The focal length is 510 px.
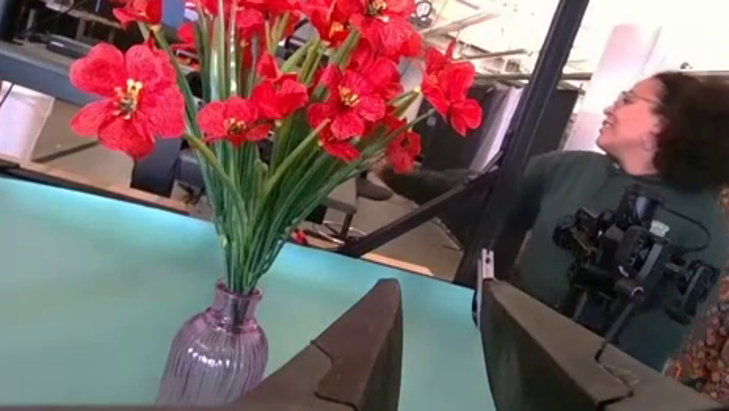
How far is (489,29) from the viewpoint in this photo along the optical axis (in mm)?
4853

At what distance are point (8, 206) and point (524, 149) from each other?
67.8cm

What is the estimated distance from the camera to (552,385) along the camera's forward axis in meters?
0.067

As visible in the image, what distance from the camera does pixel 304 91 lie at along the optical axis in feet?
0.796

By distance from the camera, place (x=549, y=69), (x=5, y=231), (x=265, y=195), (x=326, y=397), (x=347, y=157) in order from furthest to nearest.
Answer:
1. (x=549, y=69)
2. (x=5, y=231)
3. (x=265, y=195)
4. (x=347, y=157)
5. (x=326, y=397)

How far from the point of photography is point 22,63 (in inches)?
37.92

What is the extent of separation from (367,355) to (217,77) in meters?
0.249

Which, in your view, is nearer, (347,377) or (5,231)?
(347,377)

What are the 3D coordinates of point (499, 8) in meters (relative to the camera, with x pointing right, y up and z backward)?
(1.295, 1.884, -4.797)

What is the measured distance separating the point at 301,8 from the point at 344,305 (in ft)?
1.453

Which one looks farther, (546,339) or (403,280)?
(403,280)

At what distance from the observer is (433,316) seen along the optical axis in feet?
2.270

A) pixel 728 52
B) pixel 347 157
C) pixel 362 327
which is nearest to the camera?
pixel 362 327

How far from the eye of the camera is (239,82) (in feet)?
0.909

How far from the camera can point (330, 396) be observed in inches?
2.35

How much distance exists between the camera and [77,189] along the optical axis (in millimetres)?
741

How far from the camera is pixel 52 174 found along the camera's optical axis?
746 millimetres

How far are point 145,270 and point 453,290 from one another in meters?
0.462

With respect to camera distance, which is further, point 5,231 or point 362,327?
point 5,231

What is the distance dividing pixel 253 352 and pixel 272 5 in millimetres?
206

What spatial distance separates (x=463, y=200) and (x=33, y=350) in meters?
0.614

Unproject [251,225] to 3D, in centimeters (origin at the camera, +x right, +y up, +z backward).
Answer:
(-6.3, -1.1, -29.2)

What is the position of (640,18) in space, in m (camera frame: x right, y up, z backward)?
(2.201, 1.496, -3.903)
